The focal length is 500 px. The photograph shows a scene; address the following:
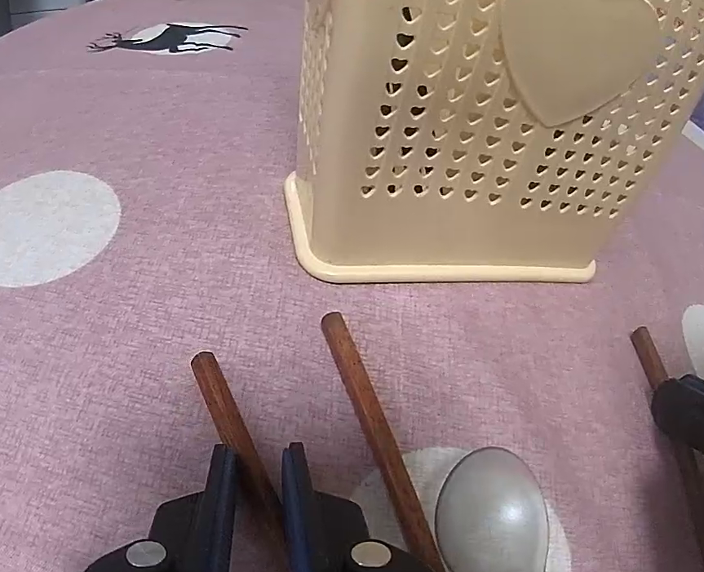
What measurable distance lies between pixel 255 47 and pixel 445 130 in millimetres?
224

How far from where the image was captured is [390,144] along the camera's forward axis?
0.136m

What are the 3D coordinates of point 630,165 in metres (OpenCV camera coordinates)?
(0.101, -0.044, 0.156)

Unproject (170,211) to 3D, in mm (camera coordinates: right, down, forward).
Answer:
(-70, -30, 184)

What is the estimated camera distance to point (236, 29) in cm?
32.8

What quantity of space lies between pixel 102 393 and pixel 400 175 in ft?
0.356

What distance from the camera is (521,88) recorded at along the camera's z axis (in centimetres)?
12.5

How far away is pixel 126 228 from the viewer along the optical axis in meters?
0.174

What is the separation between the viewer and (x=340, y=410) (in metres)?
0.141

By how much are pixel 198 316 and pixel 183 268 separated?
0.073 ft

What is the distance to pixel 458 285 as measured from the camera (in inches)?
7.29

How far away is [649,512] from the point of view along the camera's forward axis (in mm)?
136

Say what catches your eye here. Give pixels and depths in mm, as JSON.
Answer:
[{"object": "metal spoon", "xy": [493, 524], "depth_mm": 113}, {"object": "cream plastic utensil holder", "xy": [503, 55], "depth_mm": 117}]

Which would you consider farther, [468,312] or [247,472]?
[468,312]

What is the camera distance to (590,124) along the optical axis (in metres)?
0.140

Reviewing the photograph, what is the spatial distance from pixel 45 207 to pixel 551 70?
189mm

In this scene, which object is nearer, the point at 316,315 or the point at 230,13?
the point at 316,315

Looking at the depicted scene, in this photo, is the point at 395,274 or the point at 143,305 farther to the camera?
the point at 395,274
